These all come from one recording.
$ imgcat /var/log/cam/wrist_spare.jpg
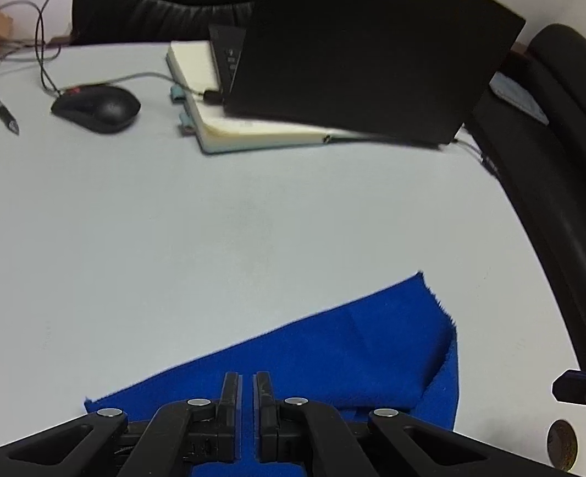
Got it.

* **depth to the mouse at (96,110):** 40.1 cm
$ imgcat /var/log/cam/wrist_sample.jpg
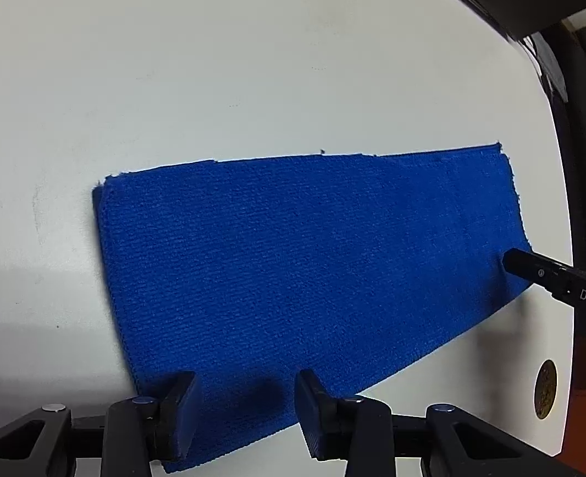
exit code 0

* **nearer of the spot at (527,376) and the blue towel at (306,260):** the blue towel at (306,260)
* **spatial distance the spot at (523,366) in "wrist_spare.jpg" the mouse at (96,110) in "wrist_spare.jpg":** 53.9 cm
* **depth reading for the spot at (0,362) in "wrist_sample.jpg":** 12.1 cm
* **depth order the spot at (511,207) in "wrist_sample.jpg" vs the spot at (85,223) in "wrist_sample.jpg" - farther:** the spot at (511,207) in "wrist_sample.jpg"
